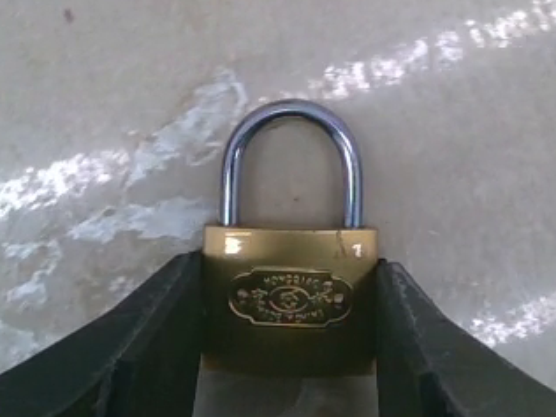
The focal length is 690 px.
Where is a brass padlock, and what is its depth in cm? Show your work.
Position in the image: (289, 292)
Edges: (291, 101), (291, 375)
Apparent span = 375 - 101 = 274 px
Real span: about 5.8 cm
Depth = focal length * real span / apparent span = 690 * 5.8 / 274 = 14.6 cm
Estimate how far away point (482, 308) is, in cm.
15.4
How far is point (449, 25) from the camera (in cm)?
15.3
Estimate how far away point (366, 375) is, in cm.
8.6
